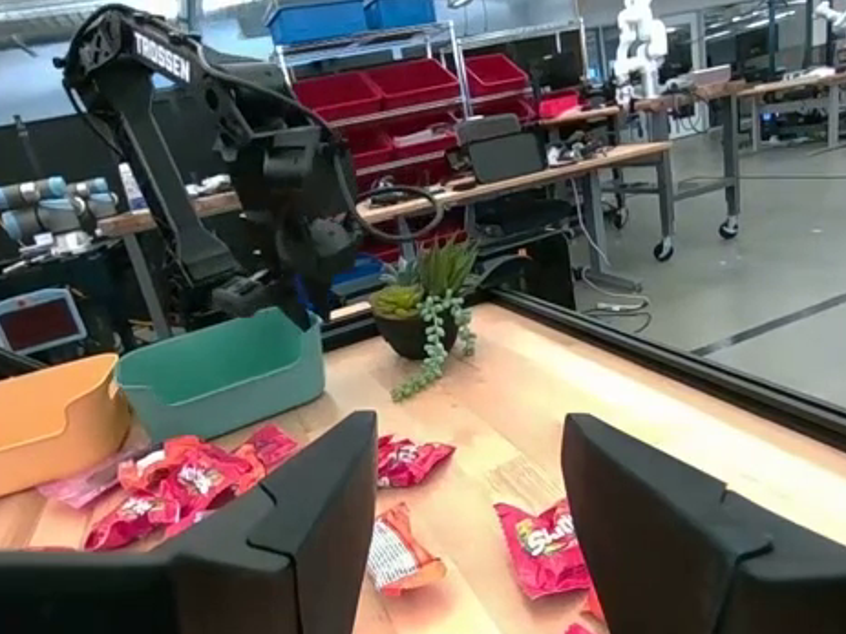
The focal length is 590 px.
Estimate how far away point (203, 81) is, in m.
0.528
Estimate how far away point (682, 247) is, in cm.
395.8
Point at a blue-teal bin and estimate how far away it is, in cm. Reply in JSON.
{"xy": [178, 373], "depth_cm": 68.8}
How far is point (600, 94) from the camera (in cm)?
350.5
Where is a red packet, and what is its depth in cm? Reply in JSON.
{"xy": [538, 536], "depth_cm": 33.5}
